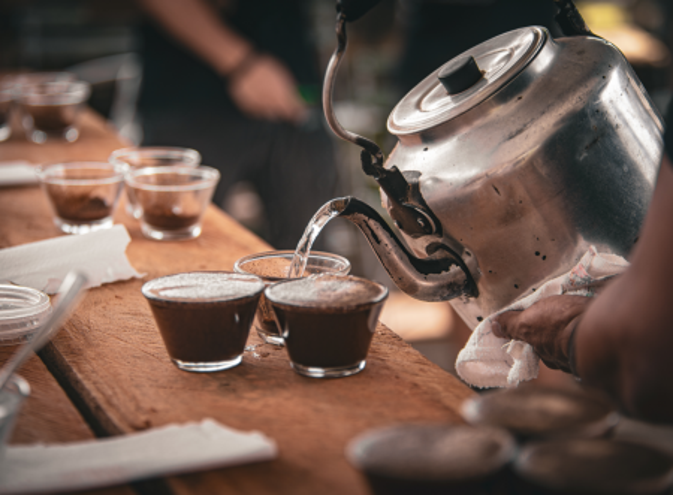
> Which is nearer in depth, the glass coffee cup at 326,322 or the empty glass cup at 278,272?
the glass coffee cup
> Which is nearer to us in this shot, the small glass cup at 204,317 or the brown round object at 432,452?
the brown round object
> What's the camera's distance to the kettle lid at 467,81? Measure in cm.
91.5 cm
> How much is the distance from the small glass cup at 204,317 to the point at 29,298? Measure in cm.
19.3 cm
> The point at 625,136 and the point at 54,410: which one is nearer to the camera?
the point at 54,410
